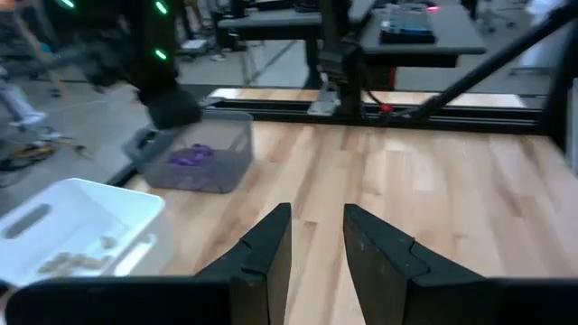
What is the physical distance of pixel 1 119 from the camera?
2.898m

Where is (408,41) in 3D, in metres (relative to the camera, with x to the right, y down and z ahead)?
(0.328, -0.348, 0.814)

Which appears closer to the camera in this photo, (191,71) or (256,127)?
(256,127)

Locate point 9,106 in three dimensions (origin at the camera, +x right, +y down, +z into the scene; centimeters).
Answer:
(-273.0, -56.3, 280.4)

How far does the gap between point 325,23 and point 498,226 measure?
1.350ft

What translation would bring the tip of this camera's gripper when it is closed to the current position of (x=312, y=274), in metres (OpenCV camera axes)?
(0.014, 0.111, 0.236)

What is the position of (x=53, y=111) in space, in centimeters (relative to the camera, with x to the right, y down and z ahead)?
(-260.0, -58.7, 316.1)

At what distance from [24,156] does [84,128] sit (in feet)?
1.711

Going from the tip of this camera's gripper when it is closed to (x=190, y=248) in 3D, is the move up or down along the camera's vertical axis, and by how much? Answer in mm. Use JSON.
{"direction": "down", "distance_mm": 94}

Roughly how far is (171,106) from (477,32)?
0.905m

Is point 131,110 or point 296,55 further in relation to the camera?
point 296,55

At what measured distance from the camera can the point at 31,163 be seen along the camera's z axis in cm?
232.5

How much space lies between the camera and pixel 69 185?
41.4 centimetres

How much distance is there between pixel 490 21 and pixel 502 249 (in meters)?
4.579

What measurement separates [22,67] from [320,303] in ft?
17.453

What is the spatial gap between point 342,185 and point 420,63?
542 mm

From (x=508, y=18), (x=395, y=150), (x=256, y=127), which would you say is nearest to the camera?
(x=395, y=150)

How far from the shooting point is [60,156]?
7.785 feet

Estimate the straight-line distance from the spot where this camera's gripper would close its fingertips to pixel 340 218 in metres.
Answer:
0.314

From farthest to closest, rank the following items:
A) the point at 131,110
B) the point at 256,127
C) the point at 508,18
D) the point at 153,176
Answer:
1. the point at 508,18
2. the point at 131,110
3. the point at 256,127
4. the point at 153,176

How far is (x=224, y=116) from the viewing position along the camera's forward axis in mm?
579

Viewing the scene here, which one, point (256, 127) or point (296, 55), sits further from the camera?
point (296, 55)

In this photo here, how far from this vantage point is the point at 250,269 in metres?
0.060

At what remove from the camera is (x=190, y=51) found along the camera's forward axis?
4.149m

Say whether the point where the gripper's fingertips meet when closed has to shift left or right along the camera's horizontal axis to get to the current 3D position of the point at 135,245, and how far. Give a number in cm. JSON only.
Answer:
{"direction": "left", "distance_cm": 17.8}

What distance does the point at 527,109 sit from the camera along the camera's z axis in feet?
1.824

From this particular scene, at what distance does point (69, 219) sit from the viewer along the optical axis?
42.3 centimetres
